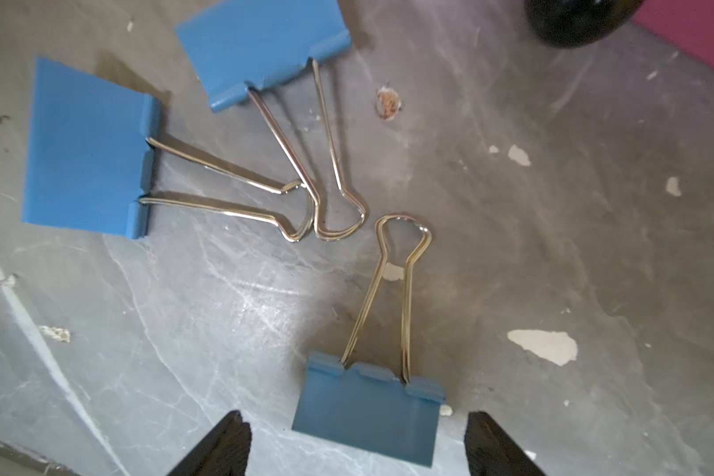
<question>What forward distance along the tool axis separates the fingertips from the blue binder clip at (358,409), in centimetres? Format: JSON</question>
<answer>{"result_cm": 1.1}</answer>
